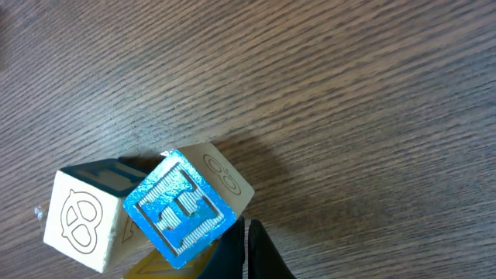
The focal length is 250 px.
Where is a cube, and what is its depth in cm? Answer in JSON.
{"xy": [188, 201], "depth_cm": 7.9}
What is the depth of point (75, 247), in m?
0.091
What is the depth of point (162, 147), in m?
0.114
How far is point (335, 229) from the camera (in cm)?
9.9
